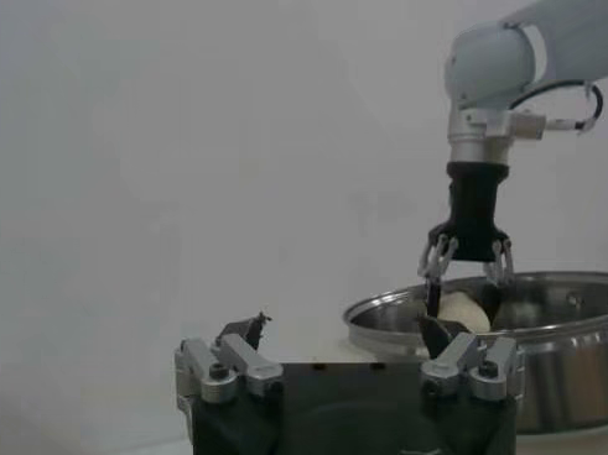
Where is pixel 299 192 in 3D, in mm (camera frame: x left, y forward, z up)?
(8, 728, 63)

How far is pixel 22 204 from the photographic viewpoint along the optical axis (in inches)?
27.28

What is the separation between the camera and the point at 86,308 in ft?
2.33

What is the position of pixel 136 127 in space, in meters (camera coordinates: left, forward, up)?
(0.283, 0.701, 0.169)

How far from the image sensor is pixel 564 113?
0.76 metres

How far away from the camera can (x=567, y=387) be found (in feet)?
0.88

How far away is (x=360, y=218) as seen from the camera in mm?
738

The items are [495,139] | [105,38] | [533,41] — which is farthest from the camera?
[105,38]

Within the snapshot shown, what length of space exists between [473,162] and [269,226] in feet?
1.33

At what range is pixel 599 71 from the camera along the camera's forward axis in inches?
13.01

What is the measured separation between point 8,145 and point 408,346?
716mm

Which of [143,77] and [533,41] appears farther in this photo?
[143,77]

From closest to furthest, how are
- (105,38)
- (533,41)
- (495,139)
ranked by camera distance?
(533,41) → (495,139) → (105,38)

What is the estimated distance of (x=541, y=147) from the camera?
0.75 m

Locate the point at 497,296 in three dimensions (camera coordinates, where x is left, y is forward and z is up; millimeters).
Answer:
(-238, 490, -85)

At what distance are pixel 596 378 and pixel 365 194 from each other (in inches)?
19.84

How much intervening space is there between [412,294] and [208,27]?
1.827 feet

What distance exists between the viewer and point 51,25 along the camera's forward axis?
2.240 feet

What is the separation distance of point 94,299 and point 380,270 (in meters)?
0.50

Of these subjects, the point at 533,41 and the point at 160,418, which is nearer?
the point at 533,41

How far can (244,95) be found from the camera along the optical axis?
28.08 inches

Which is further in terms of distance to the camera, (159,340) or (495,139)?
(159,340)

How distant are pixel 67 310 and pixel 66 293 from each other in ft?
0.10
